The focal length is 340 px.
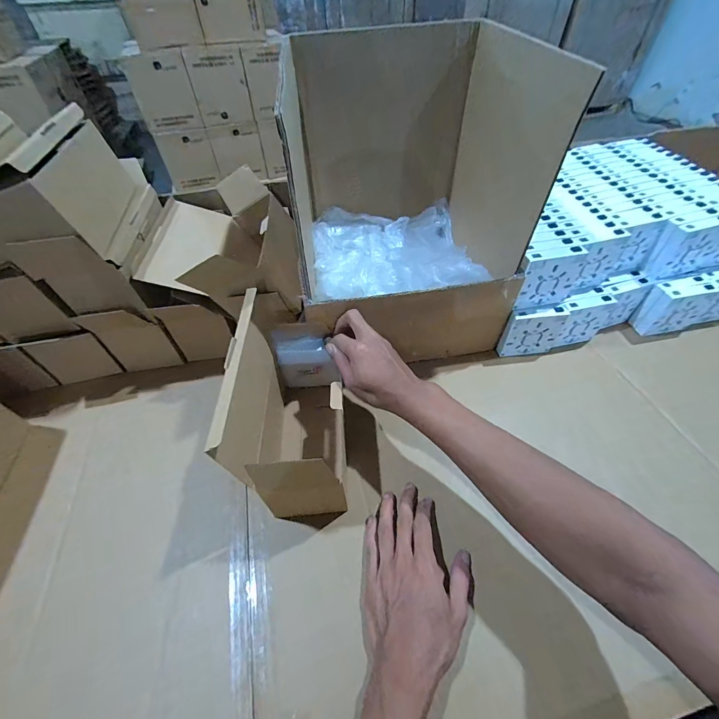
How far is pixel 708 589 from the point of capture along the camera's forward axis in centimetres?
21.9

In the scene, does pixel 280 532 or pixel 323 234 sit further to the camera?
pixel 323 234

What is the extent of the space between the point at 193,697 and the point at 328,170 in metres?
0.71

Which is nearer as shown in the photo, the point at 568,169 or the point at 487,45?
the point at 487,45

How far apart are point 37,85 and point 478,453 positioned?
2763mm

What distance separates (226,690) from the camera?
312 mm

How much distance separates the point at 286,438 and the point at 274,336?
0.14 metres

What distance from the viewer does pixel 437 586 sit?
0.33 metres

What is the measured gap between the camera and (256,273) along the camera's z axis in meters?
0.43

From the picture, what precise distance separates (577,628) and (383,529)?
0.21m

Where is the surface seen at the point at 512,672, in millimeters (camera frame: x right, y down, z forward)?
(142, 293, 314)

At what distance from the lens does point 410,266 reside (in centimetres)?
57.8

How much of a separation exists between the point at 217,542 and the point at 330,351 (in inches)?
10.30

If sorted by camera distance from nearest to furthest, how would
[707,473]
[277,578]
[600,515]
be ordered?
1. [600,515]
2. [277,578]
3. [707,473]

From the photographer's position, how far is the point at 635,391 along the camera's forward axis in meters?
0.51

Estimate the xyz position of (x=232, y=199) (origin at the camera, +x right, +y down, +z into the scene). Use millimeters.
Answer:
(-225, -283, 594)

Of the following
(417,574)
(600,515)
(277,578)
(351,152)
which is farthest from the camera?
(351,152)

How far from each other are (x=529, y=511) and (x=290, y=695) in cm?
27.8

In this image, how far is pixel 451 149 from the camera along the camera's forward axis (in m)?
0.59

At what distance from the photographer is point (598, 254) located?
0.50 metres

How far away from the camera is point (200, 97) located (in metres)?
1.97

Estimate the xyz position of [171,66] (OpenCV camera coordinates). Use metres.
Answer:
(-1.043, -1.627, 1.868)

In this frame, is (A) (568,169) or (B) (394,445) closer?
(B) (394,445)
